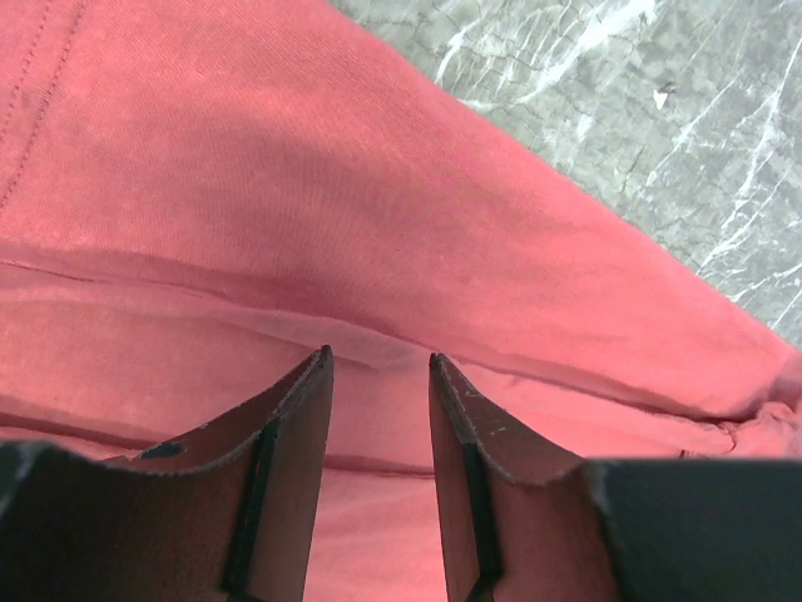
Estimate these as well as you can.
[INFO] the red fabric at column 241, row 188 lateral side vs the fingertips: left
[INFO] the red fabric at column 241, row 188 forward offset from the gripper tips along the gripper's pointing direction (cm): 4.4
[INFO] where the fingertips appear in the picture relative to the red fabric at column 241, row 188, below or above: below
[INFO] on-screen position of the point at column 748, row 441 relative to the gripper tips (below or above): below
